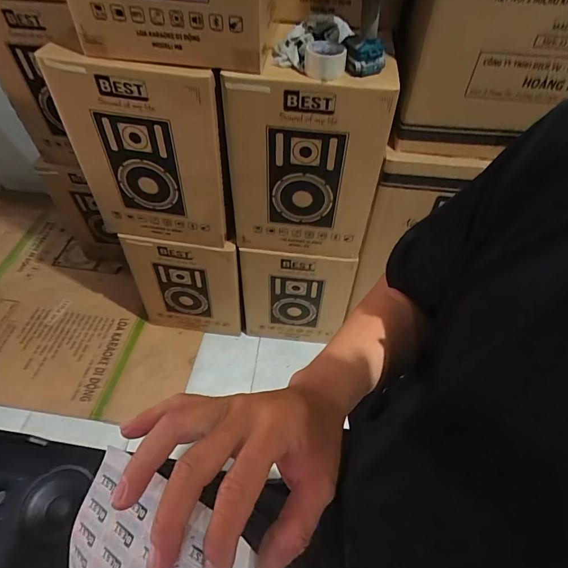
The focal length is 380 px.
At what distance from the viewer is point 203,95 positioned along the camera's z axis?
86.1 cm

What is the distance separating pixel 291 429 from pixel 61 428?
58.85 inches

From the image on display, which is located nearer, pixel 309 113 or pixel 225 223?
pixel 309 113

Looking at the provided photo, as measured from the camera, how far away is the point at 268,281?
1359 millimetres

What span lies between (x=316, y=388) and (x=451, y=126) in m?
0.91

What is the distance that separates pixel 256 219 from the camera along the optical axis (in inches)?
47.18

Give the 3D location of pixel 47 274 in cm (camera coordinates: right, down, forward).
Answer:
(-111.7, -4.3, 181.5)

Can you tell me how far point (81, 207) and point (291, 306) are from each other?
0.97 m

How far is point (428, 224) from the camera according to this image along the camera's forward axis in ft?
1.27

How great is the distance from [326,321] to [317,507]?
127.6cm

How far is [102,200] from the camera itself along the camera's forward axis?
3.696ft

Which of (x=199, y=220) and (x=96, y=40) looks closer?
(x=96, y=40)

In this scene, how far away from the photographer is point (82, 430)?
1.40 meters

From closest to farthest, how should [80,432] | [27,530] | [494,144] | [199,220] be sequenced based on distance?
[27,530] < [494,144] < [199,220] < [80,432]

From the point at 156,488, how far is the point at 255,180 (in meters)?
0.98

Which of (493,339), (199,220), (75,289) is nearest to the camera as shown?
(493,339)

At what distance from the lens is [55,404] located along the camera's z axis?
4.751 ft

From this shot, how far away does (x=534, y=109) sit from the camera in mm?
924

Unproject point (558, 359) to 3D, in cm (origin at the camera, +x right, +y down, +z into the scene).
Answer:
(20.0, 5.5, 27.8)

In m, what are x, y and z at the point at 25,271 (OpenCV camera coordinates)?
(-1.228, -0.062, 1.827)

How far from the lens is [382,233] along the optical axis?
118.1 centimetres

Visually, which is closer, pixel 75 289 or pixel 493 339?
pixel 493 339

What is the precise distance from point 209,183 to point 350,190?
0.39 metres
